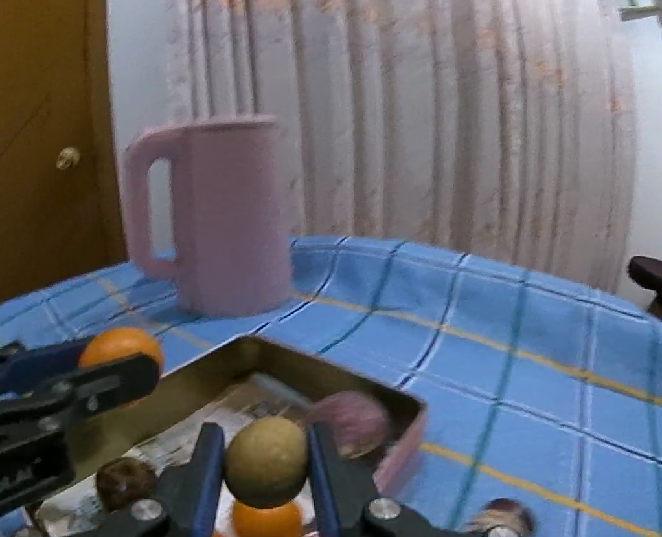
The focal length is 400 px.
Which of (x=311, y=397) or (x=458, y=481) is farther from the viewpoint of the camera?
(x=311, y=397)

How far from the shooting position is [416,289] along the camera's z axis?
42.9 centimetres

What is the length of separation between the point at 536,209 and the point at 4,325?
71.53 inches

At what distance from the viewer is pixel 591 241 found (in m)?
1.866

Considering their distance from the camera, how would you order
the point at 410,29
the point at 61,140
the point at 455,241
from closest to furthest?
1. the point at 61,140
2. the point at 410,29
3. the point at 455,241

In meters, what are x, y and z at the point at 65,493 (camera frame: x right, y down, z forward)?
(-0.155, 0.130, 0.167)

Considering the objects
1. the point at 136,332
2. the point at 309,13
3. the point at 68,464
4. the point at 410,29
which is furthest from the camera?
the point at 410,29

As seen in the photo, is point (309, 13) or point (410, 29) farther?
point (410, 29)

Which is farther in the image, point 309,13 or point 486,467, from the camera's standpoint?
point 309,13

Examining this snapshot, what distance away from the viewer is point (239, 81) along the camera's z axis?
92.9 cm

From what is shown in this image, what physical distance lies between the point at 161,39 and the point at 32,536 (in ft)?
3.488

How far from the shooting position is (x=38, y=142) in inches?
31.56

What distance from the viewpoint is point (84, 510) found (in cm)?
16.0

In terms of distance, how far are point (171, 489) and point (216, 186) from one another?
1.145ft

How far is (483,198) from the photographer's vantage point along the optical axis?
1.367 metres

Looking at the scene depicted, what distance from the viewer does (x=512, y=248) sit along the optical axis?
59.60 inches

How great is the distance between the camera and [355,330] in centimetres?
39.3

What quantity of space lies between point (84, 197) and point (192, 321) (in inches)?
30.56

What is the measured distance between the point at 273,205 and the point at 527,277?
11.18 inches

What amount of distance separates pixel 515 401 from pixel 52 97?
1160 millimetres

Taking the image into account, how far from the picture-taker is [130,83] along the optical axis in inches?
34.67

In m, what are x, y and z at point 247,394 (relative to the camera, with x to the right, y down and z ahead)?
(-0.062, 0.094, 0.281)

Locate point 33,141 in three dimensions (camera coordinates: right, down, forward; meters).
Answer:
(-0.748, -0.378, 0.791)
